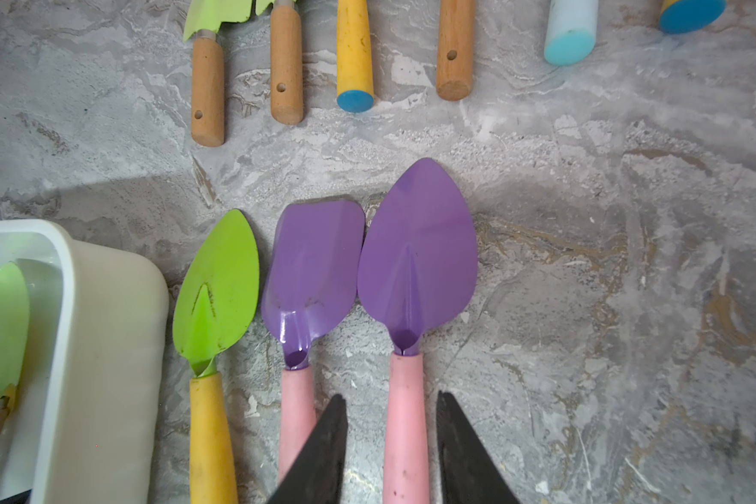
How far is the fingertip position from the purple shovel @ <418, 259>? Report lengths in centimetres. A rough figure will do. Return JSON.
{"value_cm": 8}

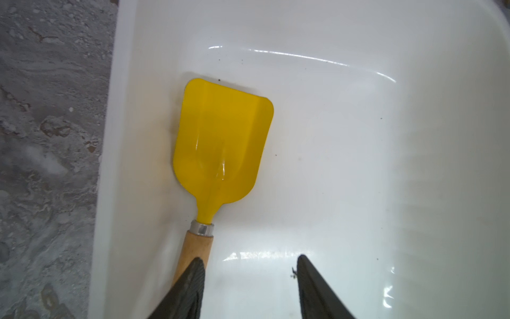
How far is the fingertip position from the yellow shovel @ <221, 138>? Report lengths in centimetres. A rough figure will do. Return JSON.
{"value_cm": 8}

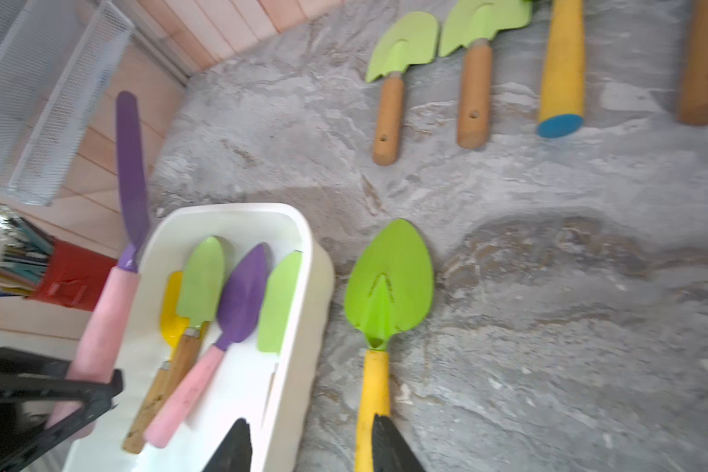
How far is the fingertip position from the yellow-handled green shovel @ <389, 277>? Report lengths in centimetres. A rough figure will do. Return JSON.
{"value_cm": 15}

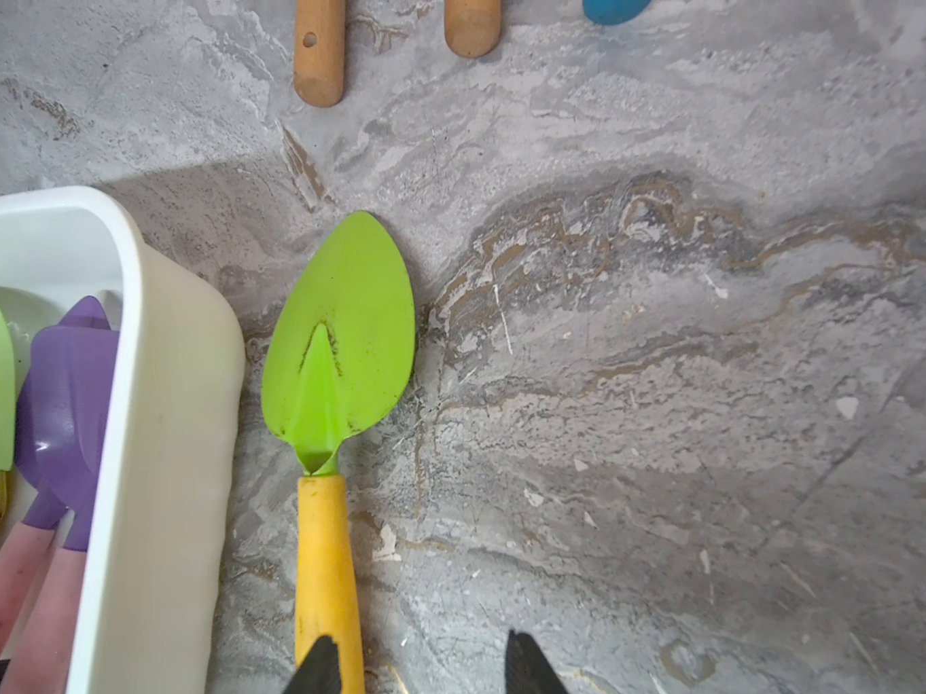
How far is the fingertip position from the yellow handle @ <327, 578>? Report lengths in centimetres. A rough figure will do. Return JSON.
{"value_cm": 7}

